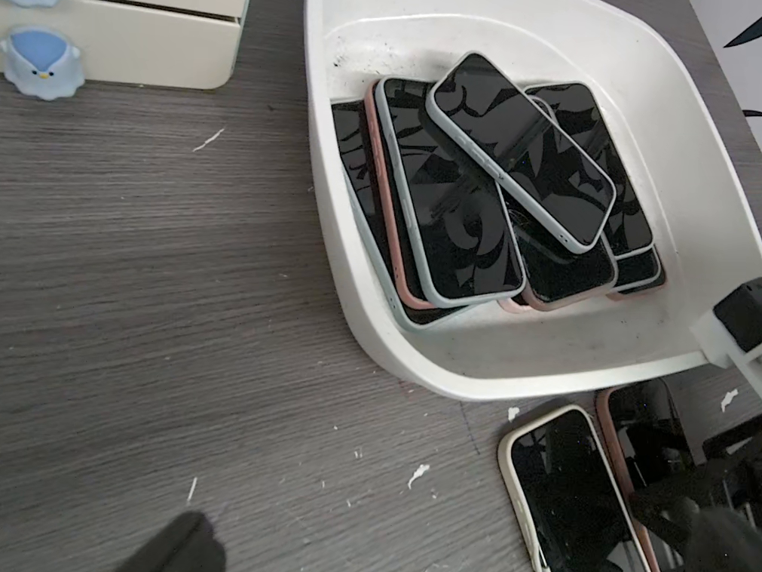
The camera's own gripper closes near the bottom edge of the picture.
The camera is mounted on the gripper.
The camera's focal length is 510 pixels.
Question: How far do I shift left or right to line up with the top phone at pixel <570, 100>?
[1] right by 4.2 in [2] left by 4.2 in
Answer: [1] right by 4.2 in

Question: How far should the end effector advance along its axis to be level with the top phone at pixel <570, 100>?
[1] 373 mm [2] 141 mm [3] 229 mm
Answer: [1] 373 mm

